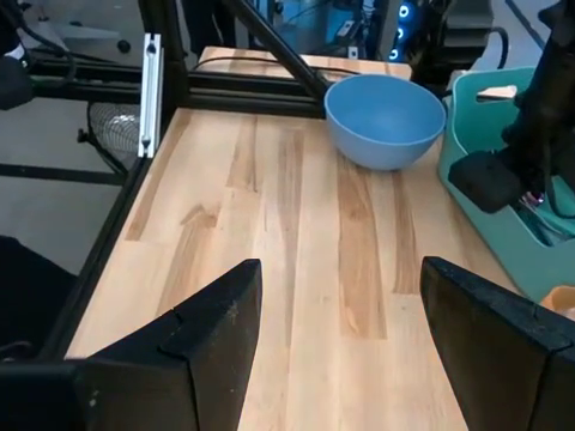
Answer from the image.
When you look at this picture and think about how far things are from the camera, which would you say is nearer, the point at (325, 359) or the blue bowl at (386, 120)?
1: the point at (325, 359)
2: the blue bowl at (386, 120)
-> 1: the point at (325, 359)
In this picture, how far from the camera is the point at (116, 234)?
1: 127.1 centimetres
2: 60.9 centimetres
3: 88.0 centimetres
4: 42.1 centimetres
-> 4: 42.1 centimetres
closer one? the point at (191, 299) / the point at (344, 236)
1: the point at (344, 236)
2: the point at (191, 299)
-> 2: the point at (191, 299)
Which is nearer in depth, the point at (278, 46) or the point at (574, 256)?
1: the point at (574, 256)
2: the point at (278, 46)
-> 1: the point at (574, 256)
From this vantage point, how far off is the point at (491, 395)?
1: 3.5 centimetres
2: 7.1 centimetres
3: 14.4 centimetres
-> 2: 7.1 centimetres
Not the pixel distance, the real one: how far is the blue bowl at (386, 120) from the point at (344, 236)?
1: 92.5 centimetres
2: 42.6 centimetres
3: 19.6 centimetres
4: 9.0 centimetres
-> 3: 19.6 centimetres
Distance of the point at (491, 395) relative to the point at (278, 46)?
1: 48.9 centimetres
2: 181.2 centimetres
3: 94.1 centimetres
-> 1: 48.9 centimetres
